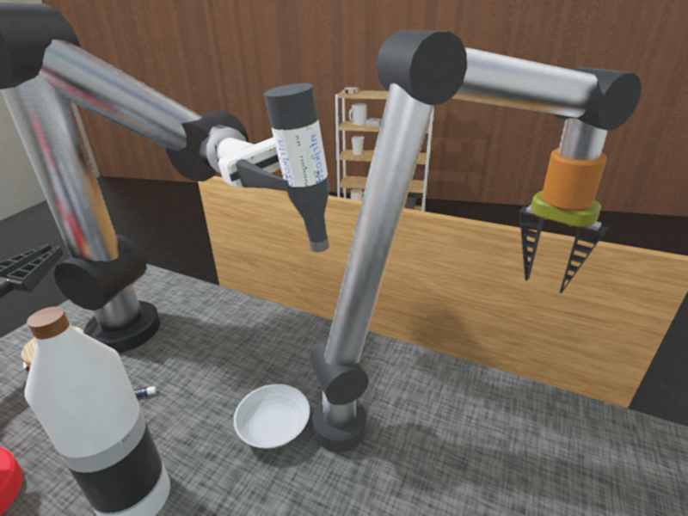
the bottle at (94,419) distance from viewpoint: 41.3 centimetres
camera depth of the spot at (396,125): 40.4 centimetres
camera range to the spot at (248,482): 55.9 centimetres
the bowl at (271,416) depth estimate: 64.8 centimetres
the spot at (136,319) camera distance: 80.6 centimetres
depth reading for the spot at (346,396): 54.5 centimetres
